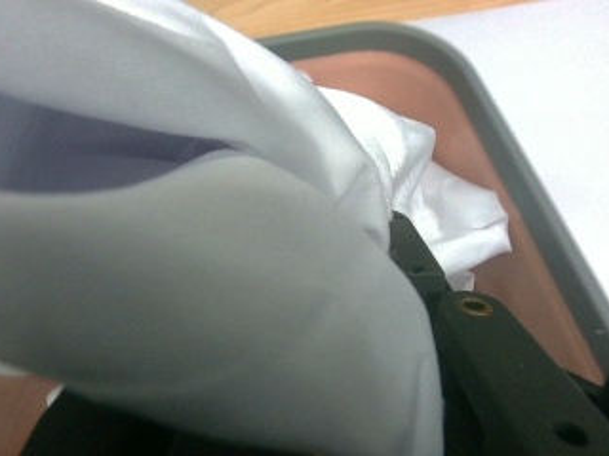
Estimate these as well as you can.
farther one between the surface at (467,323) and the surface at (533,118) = the surface at (533,118)
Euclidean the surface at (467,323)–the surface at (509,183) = 0.089 metres
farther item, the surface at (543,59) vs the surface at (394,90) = the surface at (543,59)
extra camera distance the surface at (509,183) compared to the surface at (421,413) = 0.077 metres
